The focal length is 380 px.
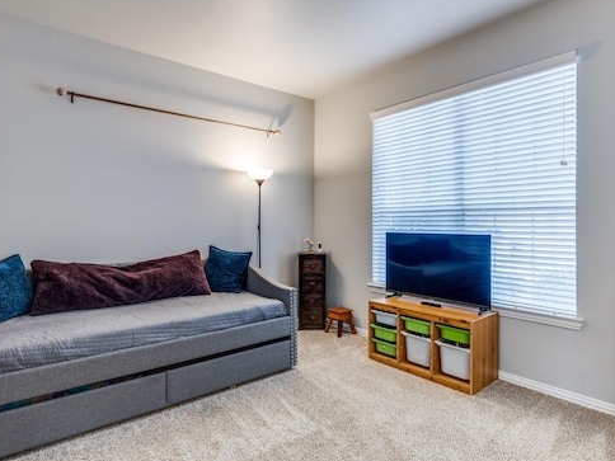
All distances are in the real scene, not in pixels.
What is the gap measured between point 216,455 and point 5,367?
3.88 feet

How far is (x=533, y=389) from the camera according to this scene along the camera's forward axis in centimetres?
267

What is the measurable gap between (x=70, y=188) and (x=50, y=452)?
1912 mm

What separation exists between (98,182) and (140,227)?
1.67 ft

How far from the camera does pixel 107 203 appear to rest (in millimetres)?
3233

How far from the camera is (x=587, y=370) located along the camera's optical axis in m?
2.42

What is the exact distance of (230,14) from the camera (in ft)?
8.88

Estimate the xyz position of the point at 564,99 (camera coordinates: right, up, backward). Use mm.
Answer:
(1741, 887, -2490)

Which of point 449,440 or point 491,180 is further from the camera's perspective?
point 491,180

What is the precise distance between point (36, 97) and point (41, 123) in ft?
0.67

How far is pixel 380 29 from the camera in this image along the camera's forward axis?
2893 millimetres

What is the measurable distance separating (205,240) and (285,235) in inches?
38.7

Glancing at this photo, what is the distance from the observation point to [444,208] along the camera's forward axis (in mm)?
3259

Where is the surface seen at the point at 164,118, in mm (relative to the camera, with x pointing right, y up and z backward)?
(-1342, 1056, -3534)

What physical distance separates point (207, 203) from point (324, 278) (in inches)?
59.3

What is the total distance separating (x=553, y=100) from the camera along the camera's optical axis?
2549 mm

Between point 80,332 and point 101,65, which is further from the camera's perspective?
point 101,65

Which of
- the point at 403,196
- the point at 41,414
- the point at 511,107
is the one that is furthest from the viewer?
the point at 403,196

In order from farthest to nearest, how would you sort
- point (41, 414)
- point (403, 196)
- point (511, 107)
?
point (403, 196) > point (511, 107) > point (41, 414)

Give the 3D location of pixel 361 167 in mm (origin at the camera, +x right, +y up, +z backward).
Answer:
(589, 695, -4054)

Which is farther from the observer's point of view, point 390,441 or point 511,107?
point 511,107

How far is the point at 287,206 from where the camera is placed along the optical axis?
4.43 meters

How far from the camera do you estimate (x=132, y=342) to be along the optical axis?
2393 millimetres
